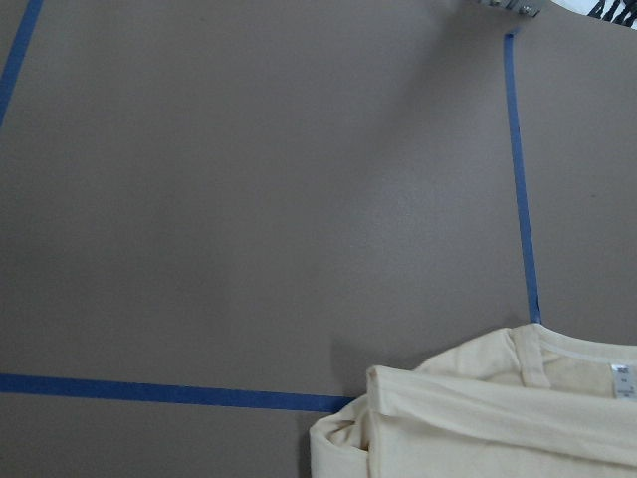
closer to camera: the spot at pixel (541, 373) or the spot at pixel (325, 434)? the spot at pixel (325, 434)
Calculate the distance from the spot at pixel (177, 33) to the spot at pixel (507, 285). Report lengths in meters. 0.320 m
I want to know how far the spot at pixel (445, 393) is from the spot at pixel (225, 291). Report lengths in meters. 0.162 m
the depth at the spot at pixel (225, 291)? Report lengths in meters. 0.304 m
For this image, determine the depth of the spot at pixel (177, 33). Report lengths in meters. 0.360 m
The spot at pixel (445, 393) is how far from the camera? Report lengths in meters. 0.311 m
Q: distance between the spot at pixel (585, 146) and the spot at pixel (541, 373)? Report lengths in meters. 0.220 m
What's the camera's distance to the spot at pixel (585, 146)? Report lengths in meters. 0.424 m
